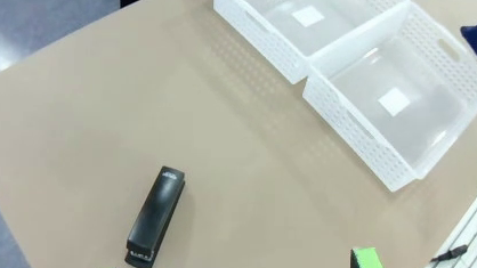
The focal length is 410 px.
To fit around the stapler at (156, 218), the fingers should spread 4cm.
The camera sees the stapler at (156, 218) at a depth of 44cm.
